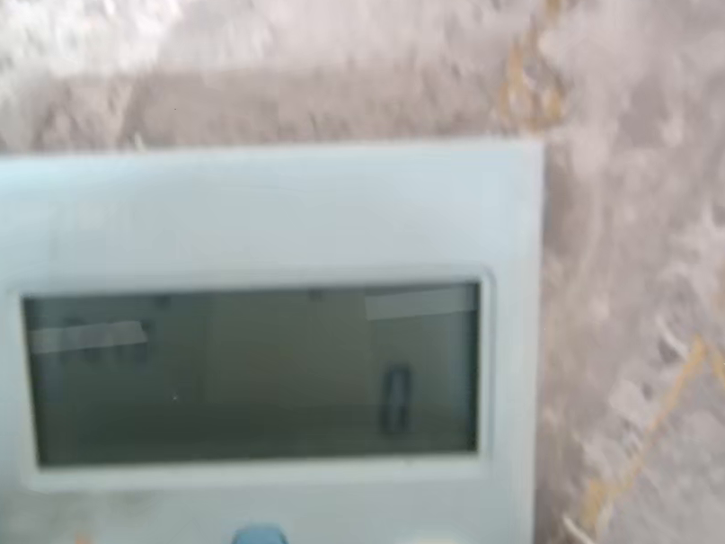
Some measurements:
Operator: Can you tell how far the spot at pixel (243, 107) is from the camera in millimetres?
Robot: About 89 mm from the camera.
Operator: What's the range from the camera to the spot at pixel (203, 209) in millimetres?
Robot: Roughly 74 mm from the viewpoint.
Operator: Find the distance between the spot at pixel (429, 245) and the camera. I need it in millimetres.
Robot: It's roughly 79 mm from the lens.
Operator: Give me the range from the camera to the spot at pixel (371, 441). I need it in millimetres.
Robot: 82 mm.
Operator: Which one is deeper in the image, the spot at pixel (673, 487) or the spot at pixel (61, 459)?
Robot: The spot at pixel (673, 487) lies farther out.
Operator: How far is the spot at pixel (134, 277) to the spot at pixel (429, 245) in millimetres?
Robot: About 38 mm apart.
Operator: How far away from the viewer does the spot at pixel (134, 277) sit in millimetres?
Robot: The spot at pixel (134, 277) sits about 74 mm away.
